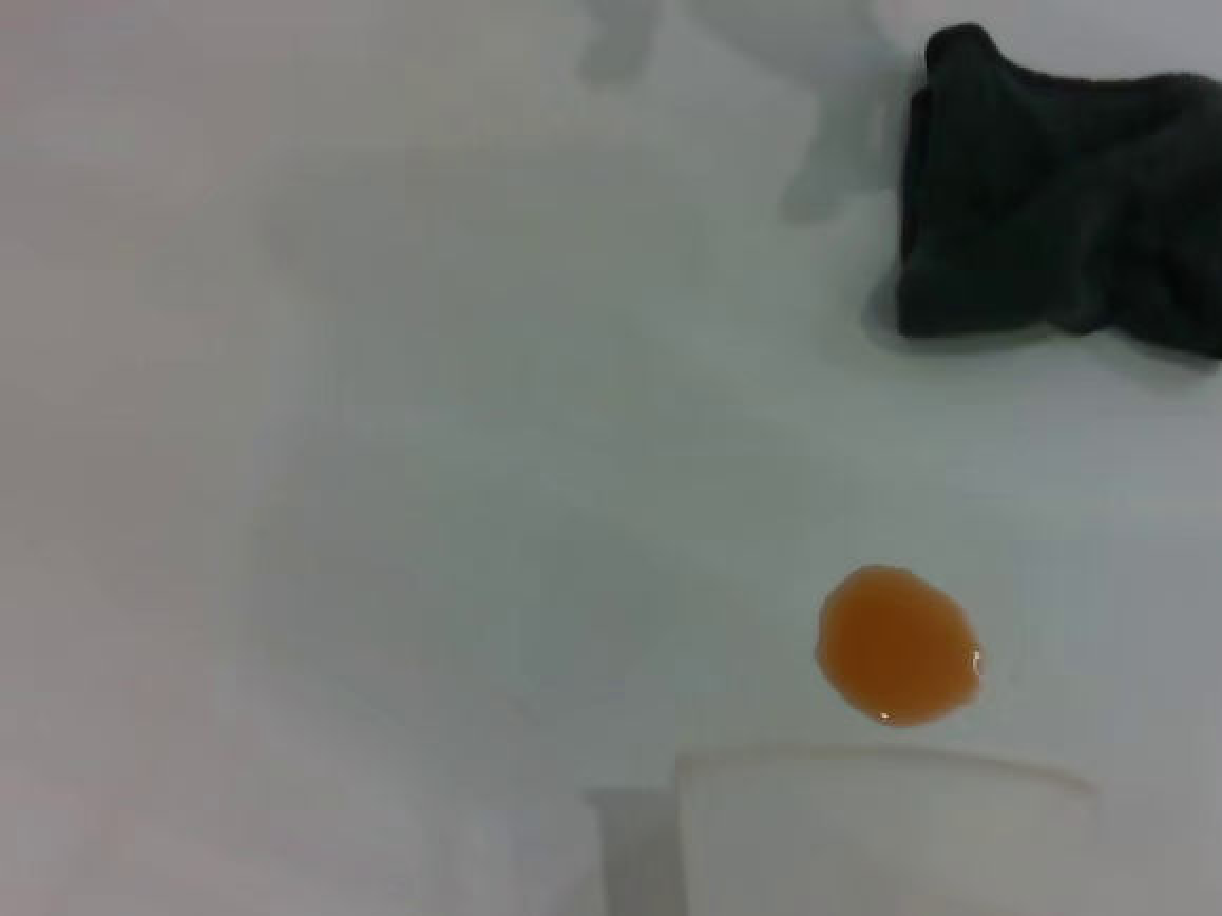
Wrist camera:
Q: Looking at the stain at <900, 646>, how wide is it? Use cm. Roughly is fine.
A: 4cm.
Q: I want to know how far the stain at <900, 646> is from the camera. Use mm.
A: 285mm.
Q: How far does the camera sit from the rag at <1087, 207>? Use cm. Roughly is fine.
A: 33cm.
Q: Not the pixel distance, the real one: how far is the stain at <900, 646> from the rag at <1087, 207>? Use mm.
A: 128mm.
